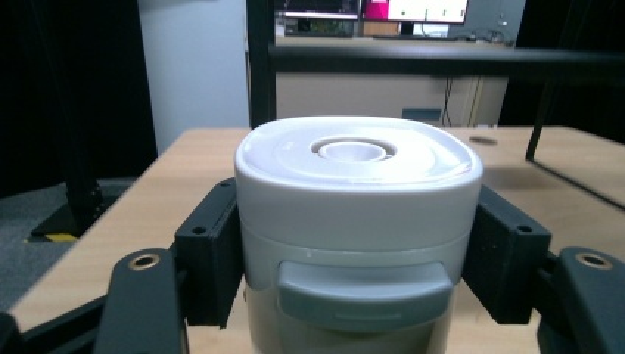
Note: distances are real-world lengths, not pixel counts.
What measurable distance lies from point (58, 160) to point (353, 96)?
138.4 centimetres

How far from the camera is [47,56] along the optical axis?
1.145 metres

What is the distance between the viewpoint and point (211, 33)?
1505mm

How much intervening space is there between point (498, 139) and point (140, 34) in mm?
1407

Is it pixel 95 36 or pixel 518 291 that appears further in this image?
pixel 95 36

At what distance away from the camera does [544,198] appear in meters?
0.348

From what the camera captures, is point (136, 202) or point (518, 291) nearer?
point (518, 291)

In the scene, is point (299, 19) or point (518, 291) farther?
point (299, 19)

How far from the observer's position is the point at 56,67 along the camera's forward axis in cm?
118.5

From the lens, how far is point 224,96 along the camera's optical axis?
162.3cm

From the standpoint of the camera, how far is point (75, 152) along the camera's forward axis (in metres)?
1.291

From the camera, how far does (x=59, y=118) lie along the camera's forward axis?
48.43 inches

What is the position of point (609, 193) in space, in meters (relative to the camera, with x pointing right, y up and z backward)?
(0.336, -0.019, -0.360)

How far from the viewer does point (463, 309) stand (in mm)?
225

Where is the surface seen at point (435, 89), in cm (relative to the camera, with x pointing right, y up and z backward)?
(66.2, 47.5, -171.9)

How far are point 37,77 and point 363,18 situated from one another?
161.8 cm

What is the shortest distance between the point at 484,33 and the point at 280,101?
1287mm
